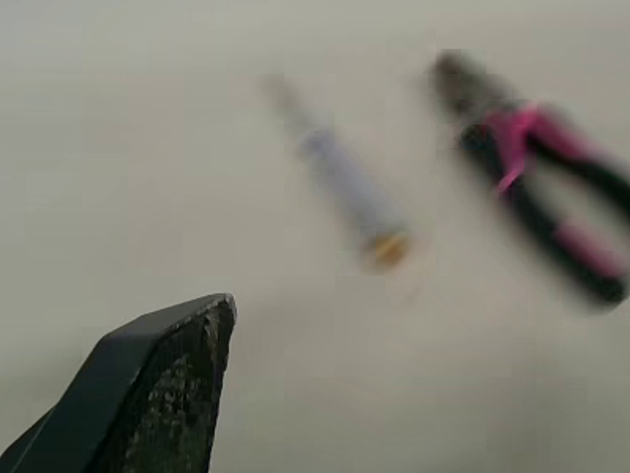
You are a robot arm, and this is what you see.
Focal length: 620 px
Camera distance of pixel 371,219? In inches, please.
7.9
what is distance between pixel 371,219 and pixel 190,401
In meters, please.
0.126
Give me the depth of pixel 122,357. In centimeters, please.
7.3
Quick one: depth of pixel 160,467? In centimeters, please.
7.3
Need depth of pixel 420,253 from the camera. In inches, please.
7.5
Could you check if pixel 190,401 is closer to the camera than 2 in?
nope
